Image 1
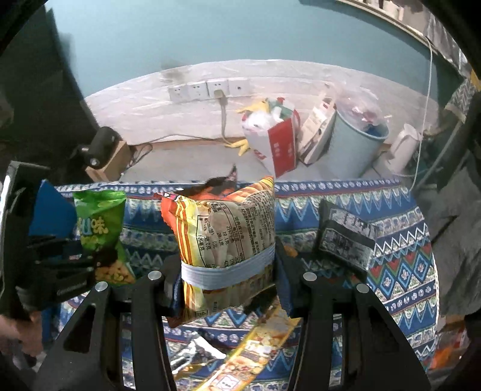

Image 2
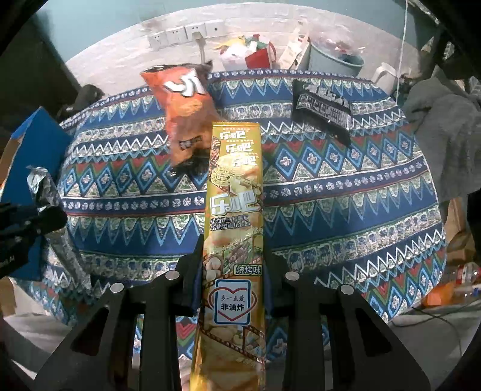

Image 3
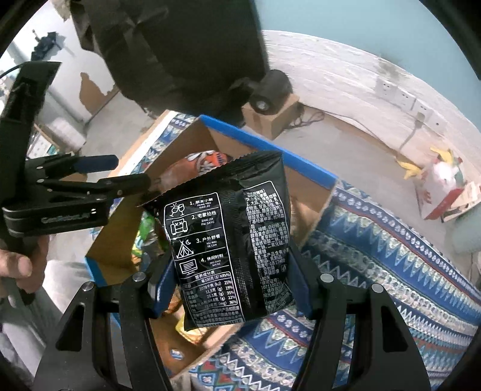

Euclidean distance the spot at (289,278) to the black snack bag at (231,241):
1.5in
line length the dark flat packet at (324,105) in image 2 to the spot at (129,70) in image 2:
36.3in
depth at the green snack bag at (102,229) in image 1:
6.7in
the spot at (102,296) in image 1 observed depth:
2.1in
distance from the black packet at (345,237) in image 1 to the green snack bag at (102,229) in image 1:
11.7in
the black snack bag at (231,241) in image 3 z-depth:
3.7in
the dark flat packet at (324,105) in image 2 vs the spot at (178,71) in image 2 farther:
the dark flat packet at (324,105) in image 2
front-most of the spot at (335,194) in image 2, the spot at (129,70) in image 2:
the spot at (335,194) in image 2
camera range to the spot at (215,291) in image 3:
3.5in
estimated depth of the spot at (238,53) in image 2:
19.5in
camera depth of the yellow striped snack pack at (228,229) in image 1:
3.0in
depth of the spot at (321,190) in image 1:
9.9in
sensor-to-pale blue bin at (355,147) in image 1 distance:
22.0in
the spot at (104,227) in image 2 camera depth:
7.7in
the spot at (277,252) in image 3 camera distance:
3.7in
